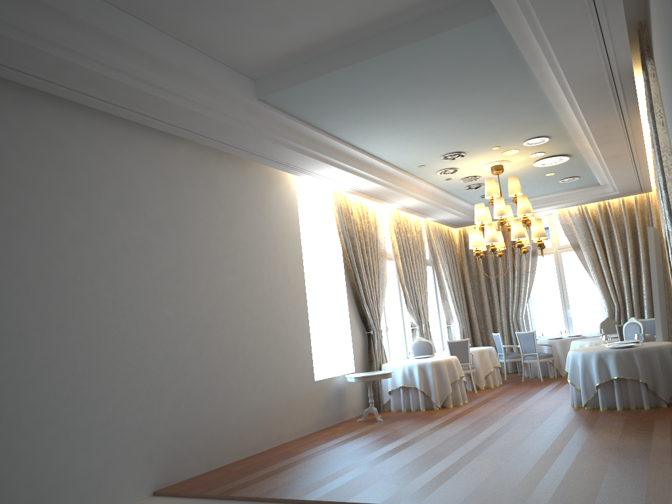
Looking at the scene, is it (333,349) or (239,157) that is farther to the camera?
(333,349)

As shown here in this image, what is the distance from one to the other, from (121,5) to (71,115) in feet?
4.77

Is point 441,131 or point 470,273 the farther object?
point 470,273

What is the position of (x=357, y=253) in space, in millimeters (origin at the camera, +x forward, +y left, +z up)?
(10954, -401, -31)

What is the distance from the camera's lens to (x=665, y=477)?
4831mm

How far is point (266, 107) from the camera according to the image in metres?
7.10

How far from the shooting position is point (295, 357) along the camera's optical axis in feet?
29.4

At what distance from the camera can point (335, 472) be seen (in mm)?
6227

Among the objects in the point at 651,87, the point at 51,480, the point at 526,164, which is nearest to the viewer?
the point at 51,480

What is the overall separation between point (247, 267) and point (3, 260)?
11.5ft

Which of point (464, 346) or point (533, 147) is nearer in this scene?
point (533, 147)

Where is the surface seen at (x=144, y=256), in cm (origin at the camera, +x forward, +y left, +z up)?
(665, 219, -6)

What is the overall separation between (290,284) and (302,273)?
41 centimetres

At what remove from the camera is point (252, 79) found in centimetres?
694

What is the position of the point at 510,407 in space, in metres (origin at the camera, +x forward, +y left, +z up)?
(9.42, -2.83, -2.52)

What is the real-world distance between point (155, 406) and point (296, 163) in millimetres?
4078

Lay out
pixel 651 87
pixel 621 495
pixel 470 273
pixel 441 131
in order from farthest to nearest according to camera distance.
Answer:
pixel 470 273
pixel 441 131
pixel 651 87
pixel 621 495

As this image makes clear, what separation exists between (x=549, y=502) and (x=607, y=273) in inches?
436

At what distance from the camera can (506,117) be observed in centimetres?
847

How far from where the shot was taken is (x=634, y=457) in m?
5.56

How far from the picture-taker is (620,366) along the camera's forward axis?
8.22m

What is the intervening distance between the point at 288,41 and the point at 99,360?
12.6 ft

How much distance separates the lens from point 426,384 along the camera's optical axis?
404 inches
